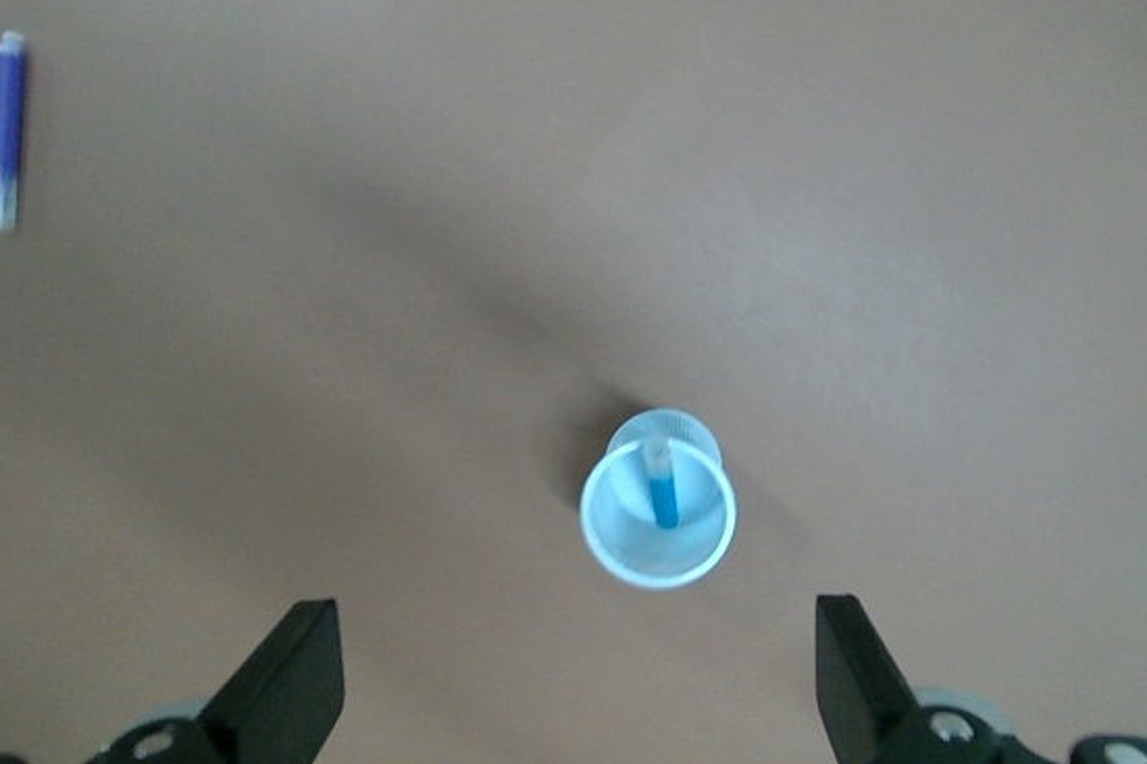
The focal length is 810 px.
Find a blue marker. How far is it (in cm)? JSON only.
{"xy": [9, 92], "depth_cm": 57.0}
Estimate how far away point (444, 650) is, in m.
0.59
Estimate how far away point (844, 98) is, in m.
0.54
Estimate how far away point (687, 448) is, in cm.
48.2
